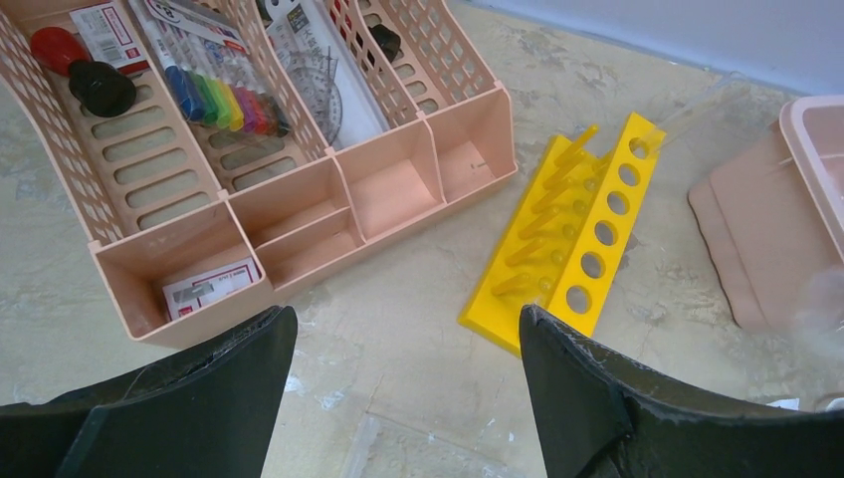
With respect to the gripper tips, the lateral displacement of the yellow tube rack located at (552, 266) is 111 millimetres to the right.
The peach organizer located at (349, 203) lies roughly 197 millimetres from the fingertips.
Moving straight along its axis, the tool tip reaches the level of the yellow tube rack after 143 millimetres.
